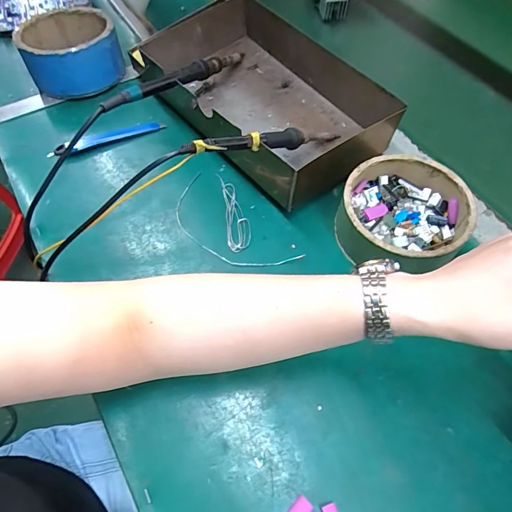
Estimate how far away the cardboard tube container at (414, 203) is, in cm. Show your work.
Edge pixels: (334, 216), (476, 215)
Physical size across the view ≈ 14.2 cm
Apparent size = √((476 - 334)² + (216 - 215)²) = 142 px
Focal length ≈ 390 px
Distance from the camera = focal length × physical size / apparent size = 390 × 14.2 / 142 = 39.0 cm
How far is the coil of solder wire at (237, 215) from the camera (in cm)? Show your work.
Edge pixels: (197, 173), (290, 262)
Physical size across the view ≈ 13.6 cm
Apparent size = √((290 - 197)² + (262 - 173)²) = 129 px
Distance from the camera = focal length × physical size / apparent size = 390 × 13.6 / 129 = 41.1 cm
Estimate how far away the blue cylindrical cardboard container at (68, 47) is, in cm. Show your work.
Edge pixels: (25, 66), (118, 38)
Physical size across the view ≈ 12.8 cm
Apparent size = √((118 - 25)² + (66 - 38)²) = 97 px
Distance from the camera = focal length × physical size / apparent size = 390 × 12.8 / 97 = 51.5 cm
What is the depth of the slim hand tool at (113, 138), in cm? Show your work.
Edge pixels: (46, 156), (160, 123)
Physical size across the view ≈ 14.3 cm
Apparent size = √((160 - 46)² + (156 - 123)²) = 119 px
Distance from the camera = focal length × physical size / apparent size = 390 × 14.3 / 119 = 46.9 cm
